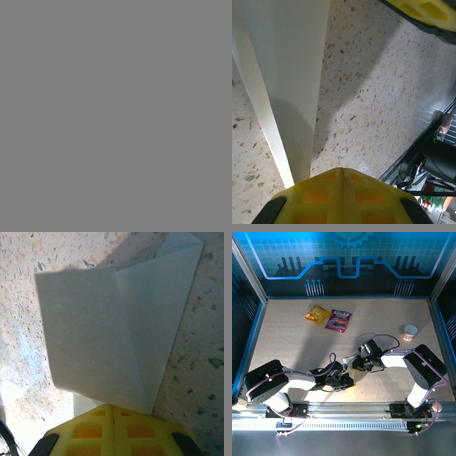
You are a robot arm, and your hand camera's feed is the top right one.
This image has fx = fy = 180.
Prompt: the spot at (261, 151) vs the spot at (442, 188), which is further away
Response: The spot at (442, 188)

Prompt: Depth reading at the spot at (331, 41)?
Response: ~0.083 m

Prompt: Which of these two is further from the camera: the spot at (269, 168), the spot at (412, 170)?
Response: The spot at (412, 170)

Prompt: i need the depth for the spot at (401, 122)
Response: ~0.206 m

